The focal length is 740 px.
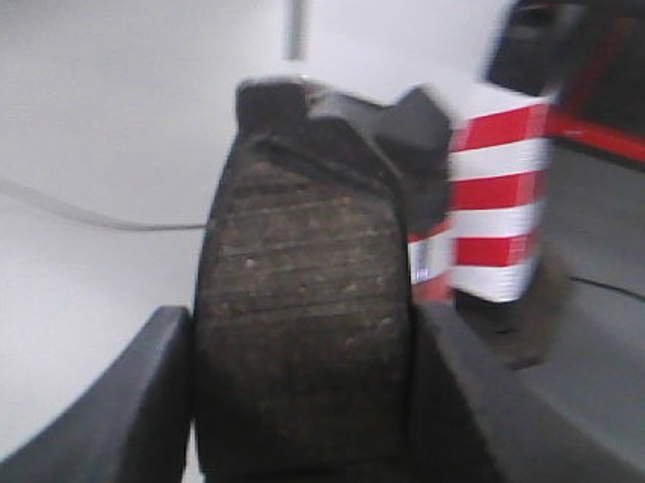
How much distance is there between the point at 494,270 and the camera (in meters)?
1.40

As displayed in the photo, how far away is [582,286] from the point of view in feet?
5.30

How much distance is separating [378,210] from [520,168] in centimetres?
119.1

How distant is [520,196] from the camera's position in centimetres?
129.1

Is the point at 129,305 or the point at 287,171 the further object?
the point at 129,305

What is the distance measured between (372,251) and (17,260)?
1.62m

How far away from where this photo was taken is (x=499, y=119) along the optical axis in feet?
4.06

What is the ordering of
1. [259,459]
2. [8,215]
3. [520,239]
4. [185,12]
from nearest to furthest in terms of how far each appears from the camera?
[259,459] < [520,239] < [8,215] < [185,12]

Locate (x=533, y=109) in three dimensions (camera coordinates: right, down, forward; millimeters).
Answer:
(341, -214, 1199)

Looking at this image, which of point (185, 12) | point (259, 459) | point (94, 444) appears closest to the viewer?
point (94, 444)

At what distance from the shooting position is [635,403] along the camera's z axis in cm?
141.3

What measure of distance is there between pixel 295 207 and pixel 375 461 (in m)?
0.04

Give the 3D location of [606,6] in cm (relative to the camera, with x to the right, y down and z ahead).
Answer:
(37.4, -31.0, 97.0)

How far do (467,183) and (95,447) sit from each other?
128.3 cm

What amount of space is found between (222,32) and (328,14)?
66.4 centimetres

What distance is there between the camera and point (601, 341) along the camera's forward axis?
151.4cm

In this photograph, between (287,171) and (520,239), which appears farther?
(520,239)

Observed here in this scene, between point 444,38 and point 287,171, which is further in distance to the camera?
point 444,38

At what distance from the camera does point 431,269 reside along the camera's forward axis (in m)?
1.03

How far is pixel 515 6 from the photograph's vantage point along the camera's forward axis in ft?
3.73

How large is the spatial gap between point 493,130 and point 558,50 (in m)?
0.17

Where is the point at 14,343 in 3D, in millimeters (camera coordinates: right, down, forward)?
(-588, 193, 1439)

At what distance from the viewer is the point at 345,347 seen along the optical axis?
0.12m
